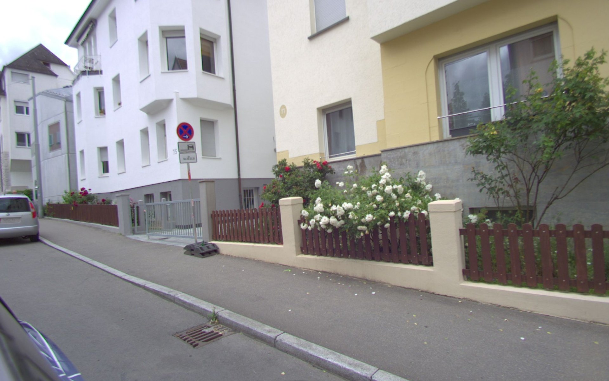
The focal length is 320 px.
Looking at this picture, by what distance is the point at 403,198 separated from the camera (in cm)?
437

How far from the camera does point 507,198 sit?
4956mm

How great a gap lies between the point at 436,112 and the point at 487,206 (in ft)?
6.97

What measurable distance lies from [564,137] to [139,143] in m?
14.7

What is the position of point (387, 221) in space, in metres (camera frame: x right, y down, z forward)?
(1.19, 0.42, 4.32)

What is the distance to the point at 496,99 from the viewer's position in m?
5.44

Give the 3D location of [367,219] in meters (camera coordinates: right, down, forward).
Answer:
(0.94, 0.40, 4.37)

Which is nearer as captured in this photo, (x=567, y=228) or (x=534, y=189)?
(x=567, y=228)

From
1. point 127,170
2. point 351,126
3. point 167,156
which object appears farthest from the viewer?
point 127,170

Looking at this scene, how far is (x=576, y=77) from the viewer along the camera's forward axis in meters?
3.63

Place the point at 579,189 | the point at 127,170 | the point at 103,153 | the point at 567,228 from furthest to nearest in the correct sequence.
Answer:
the point at 103,153 > the point at 127,170 > the point at 579,189 > the point at 567,228

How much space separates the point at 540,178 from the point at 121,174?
16.8 meters

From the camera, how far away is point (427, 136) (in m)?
5.94

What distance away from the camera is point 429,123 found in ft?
19.3

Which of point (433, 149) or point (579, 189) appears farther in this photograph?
point (433, 149)

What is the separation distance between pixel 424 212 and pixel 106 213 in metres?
12.2

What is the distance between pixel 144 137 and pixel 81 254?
778 cm

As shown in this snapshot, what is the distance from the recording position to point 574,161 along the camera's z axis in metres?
4.50

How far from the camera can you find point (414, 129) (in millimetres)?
6073

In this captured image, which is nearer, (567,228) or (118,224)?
(567,228)

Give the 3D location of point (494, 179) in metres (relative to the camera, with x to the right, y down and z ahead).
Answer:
(3.15, -0.16, 5.13)

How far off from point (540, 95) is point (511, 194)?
1388 mm

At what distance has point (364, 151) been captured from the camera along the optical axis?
24.2ft
